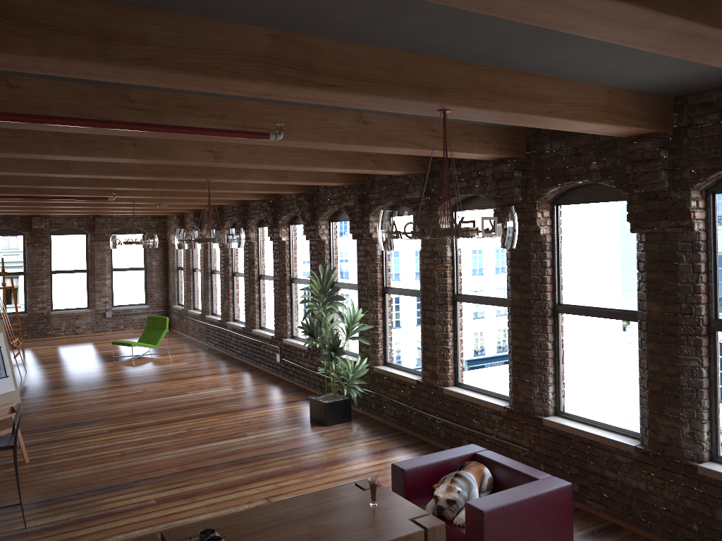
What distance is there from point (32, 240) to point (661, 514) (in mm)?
15427

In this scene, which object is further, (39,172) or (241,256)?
(241,256)

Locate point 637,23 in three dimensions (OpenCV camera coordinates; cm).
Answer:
(98, -77, 221)

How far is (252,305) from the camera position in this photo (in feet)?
39.9

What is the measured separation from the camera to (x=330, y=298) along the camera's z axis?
26.1 feet

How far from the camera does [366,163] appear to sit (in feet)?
21.9

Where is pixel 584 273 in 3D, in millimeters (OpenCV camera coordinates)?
(2014, 288, 5620)

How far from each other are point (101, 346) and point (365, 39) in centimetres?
1344

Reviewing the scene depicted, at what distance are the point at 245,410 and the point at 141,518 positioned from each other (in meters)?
3.43

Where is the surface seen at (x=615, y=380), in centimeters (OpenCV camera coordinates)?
(217, 118, 534)

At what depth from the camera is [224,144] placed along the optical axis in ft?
19.3

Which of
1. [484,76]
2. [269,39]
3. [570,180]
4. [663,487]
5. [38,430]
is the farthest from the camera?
[38,430]

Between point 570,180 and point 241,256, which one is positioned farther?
point 241,256

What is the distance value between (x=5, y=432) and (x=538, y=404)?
18.3ft

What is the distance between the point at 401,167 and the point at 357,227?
72.3 inches

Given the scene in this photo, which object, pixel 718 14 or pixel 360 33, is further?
pixel 360 33

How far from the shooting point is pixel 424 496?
192 inches

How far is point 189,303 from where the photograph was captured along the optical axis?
52.3ft

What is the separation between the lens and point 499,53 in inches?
136

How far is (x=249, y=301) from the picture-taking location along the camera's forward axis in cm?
1220

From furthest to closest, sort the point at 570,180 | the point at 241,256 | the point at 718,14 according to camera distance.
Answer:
1. the point at 241,256
2. the point at 570,180
3. the point at 718,14

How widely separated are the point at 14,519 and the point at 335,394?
12.5 ft

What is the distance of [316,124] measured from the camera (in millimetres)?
4733
